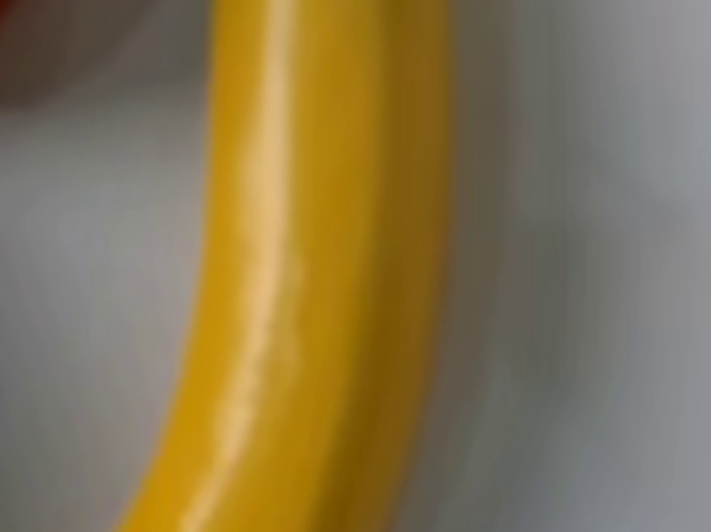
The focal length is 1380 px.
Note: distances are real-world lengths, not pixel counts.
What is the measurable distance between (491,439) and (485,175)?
0.141 feet

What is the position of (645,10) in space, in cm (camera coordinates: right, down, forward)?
(4.5, -3.9, 21.2)

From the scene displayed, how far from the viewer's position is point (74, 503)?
0.24m

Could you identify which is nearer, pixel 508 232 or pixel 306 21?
pixel 306 21

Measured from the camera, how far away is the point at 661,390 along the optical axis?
0.719 ft

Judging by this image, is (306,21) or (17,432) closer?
(306,21)

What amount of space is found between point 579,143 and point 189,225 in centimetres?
6.6

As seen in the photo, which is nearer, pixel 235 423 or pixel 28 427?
pixel 235 423

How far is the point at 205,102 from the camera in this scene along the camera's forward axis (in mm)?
229

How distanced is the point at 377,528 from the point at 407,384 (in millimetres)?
23

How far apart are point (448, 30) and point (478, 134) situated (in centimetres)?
2.3

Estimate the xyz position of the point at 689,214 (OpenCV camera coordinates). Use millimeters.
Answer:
(52, -8, 215)

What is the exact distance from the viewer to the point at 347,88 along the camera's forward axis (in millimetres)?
187

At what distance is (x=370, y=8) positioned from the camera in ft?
0.61

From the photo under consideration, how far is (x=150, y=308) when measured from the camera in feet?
0.77

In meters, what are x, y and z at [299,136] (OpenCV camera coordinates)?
(-0.008, -0.018, 0.188)

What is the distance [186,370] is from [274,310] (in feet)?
0.07

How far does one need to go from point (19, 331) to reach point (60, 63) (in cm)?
4.7

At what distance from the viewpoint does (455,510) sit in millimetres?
229

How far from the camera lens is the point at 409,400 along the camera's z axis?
0.661 feet

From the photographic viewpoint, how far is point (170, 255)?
9.20 inches
